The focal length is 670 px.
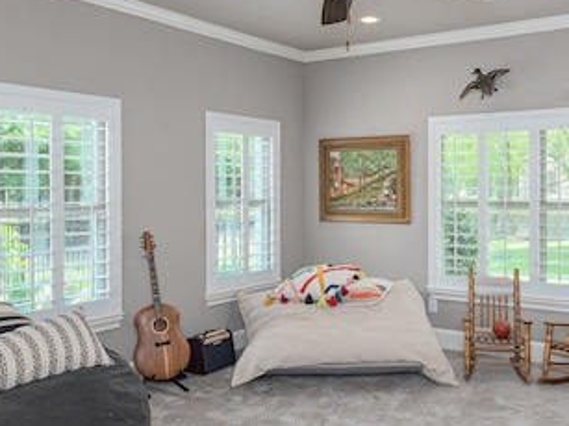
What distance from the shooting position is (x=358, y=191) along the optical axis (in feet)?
20.1

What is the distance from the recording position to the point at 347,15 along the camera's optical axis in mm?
3222

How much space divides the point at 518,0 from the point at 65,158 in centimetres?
321

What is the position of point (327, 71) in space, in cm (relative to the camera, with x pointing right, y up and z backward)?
(41, 133, -633)

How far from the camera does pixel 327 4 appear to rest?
3.30 metres

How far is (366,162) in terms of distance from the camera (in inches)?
238

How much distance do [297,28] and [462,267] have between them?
2405mm

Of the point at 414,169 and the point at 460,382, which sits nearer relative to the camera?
the point at 460,382

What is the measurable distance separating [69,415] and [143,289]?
2.10 m

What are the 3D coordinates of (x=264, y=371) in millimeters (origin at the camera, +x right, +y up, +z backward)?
(-128, -1067, -4538)

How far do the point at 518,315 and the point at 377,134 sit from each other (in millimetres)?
2084

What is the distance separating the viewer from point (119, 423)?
9.84 ft

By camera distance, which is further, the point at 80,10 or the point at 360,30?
the point at 360,30

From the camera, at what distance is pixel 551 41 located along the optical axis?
16.5 ft

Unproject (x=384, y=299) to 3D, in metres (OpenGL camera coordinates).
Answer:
(0.78, -0.67, -5.12)

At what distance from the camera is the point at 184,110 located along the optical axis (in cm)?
528

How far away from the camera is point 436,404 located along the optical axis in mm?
4228

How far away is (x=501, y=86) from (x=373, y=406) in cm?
275

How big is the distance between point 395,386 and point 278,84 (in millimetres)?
2975

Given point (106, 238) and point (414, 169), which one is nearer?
point (106, 238)

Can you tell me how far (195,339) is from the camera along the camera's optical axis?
5.13 metres
